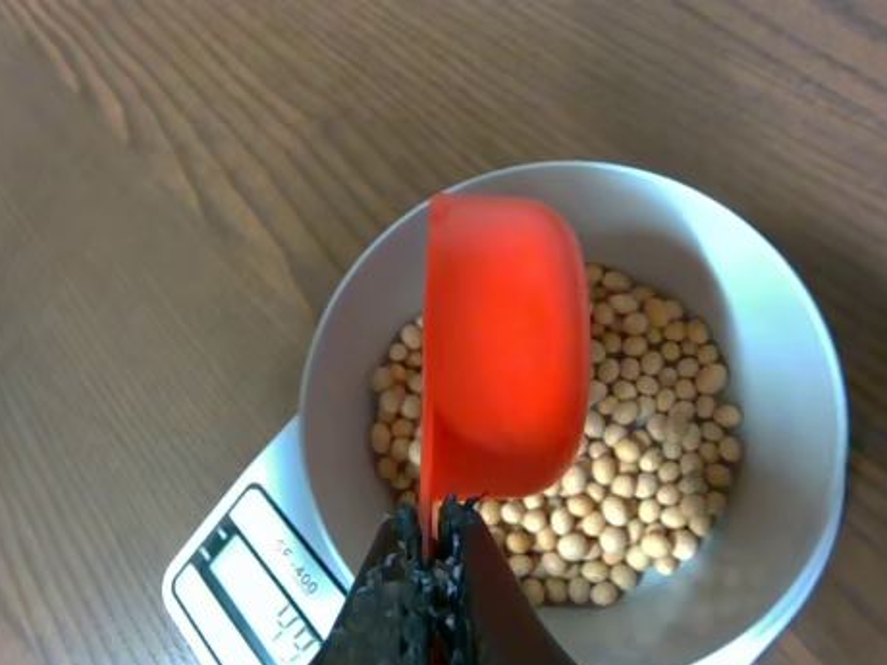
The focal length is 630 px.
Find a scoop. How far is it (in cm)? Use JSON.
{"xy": [508, 344], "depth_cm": 10.6}
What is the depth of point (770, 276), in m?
0.134
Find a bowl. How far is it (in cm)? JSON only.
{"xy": [654, 230], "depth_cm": 15.6}
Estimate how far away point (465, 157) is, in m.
0.263
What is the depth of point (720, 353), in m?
0.165
